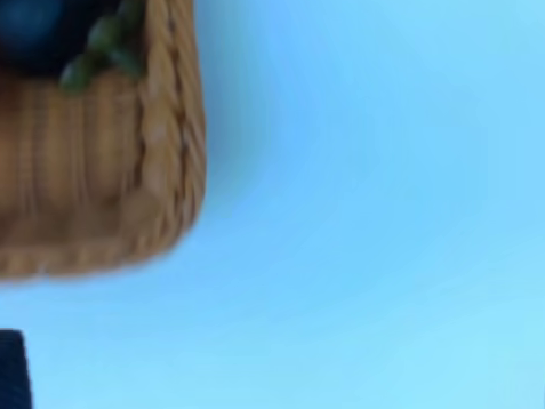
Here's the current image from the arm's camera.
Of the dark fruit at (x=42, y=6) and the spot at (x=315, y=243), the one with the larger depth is the spot at (x=315, y=243).
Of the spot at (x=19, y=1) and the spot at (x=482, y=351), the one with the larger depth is the spot at (x=482, y=351).
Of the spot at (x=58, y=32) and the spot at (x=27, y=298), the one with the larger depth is the spot at (x=27, y=298).
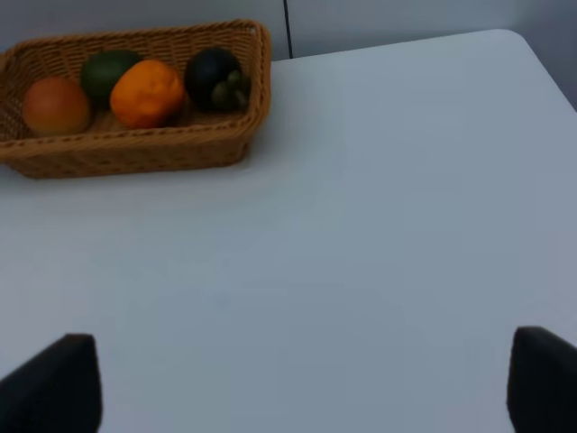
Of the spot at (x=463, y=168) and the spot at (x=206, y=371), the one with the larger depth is the spot at (x=463, y=168).
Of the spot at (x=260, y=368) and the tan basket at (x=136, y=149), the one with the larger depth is the tan basket at (x=136, y=149).
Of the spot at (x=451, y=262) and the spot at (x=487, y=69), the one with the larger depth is the spot at (x=487, y=69).
